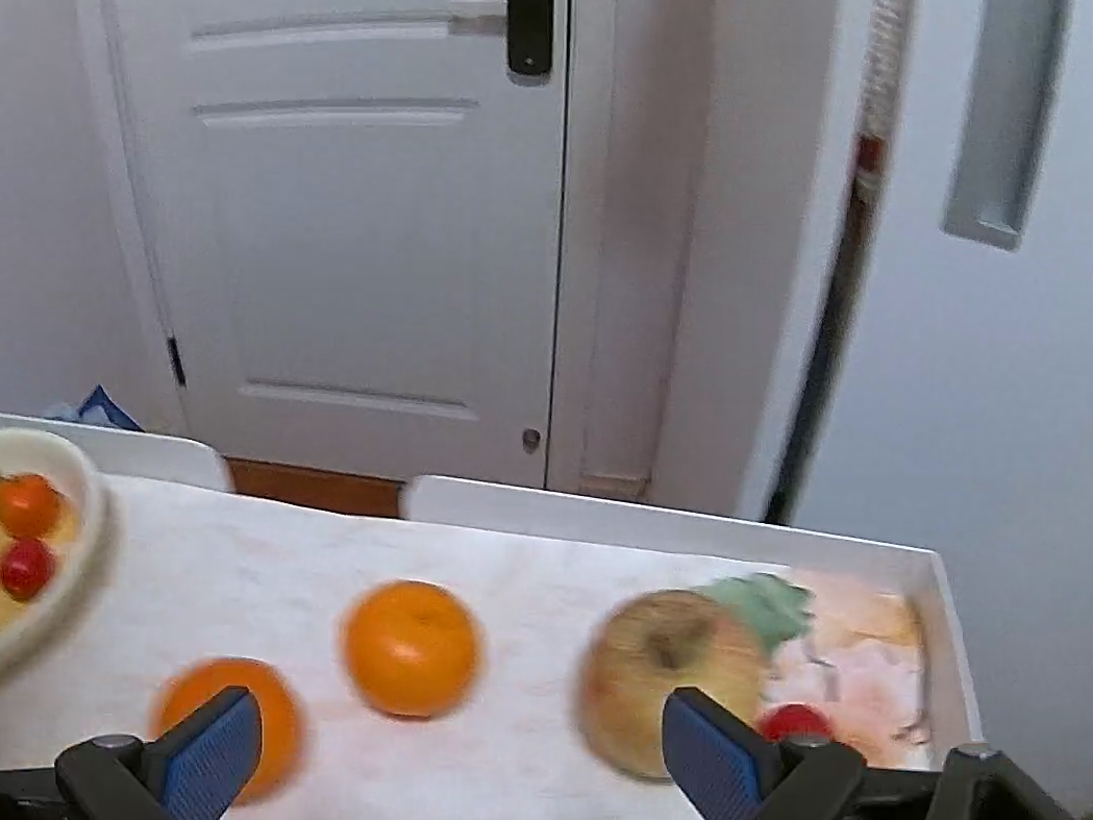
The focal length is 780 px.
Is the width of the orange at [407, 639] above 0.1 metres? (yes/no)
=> No.
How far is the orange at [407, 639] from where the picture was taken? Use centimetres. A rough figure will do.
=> Approximately 31 centimetres.
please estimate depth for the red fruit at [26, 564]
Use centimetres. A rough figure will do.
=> Looks like 36 centimetres.
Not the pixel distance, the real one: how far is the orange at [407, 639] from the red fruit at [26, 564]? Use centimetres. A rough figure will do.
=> Around 21 centimetres.
